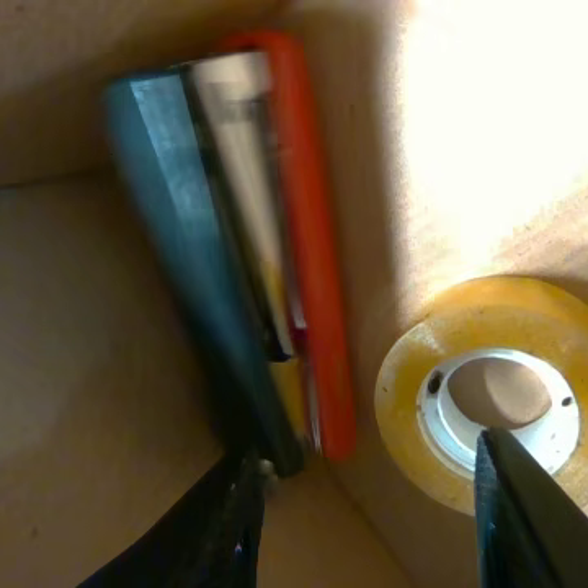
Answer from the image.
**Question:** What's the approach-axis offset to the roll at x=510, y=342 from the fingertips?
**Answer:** 1.0 inches

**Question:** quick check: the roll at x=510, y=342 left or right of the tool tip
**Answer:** right

